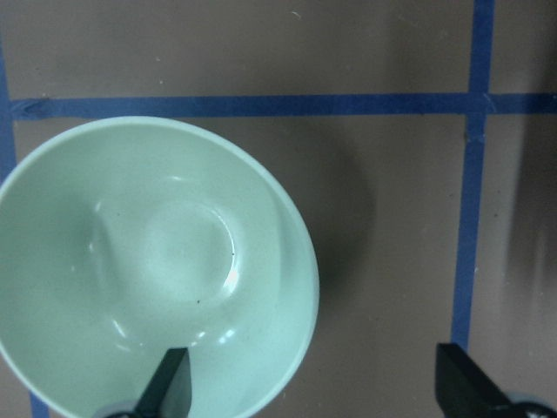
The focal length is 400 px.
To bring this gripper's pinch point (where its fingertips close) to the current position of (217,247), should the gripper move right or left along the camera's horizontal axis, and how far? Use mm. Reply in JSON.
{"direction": "left", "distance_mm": 44}

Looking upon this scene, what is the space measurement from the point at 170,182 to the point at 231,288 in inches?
2.45

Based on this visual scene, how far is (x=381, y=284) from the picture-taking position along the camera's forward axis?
0.214 m

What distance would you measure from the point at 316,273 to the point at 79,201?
11.7cm

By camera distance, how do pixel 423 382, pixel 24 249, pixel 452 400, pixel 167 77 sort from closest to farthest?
pixel 452 400
pixel 24 249
pixel 167 77
pixel 423 382

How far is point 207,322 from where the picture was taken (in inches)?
8.35

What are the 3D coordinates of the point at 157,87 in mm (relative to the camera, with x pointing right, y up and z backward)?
(-60, 59, -198)

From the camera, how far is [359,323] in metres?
0.219

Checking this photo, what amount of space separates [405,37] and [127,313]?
0.194m

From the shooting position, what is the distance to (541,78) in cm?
19.4

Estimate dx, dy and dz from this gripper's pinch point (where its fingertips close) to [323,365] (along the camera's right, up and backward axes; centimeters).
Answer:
(1.2, -2.9, -6.4)

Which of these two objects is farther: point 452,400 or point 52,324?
point 52,324

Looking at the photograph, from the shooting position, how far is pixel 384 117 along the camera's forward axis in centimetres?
19.9

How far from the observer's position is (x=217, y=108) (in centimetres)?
19.9

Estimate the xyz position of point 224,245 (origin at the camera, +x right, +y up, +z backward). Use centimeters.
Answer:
(-2.8, -1.8, -20.6)

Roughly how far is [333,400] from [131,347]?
4.48 inches

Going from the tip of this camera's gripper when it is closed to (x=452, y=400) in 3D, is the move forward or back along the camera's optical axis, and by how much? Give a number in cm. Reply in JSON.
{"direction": "back", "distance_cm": 2.9}

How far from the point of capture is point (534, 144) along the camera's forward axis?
0.657ft

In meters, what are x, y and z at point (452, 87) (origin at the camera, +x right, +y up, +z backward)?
(0.083, 0.059, -0.196)

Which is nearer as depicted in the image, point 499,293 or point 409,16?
point 409,16

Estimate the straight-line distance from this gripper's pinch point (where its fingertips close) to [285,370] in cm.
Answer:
1.4

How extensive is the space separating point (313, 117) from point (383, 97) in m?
0.035

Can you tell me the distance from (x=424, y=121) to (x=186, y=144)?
0.115 metres

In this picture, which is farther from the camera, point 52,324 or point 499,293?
point 499,293

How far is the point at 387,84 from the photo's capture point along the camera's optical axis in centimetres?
19.6

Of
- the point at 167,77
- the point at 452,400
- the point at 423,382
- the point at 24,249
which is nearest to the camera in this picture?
the point at 452,400

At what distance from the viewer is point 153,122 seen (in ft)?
0.497
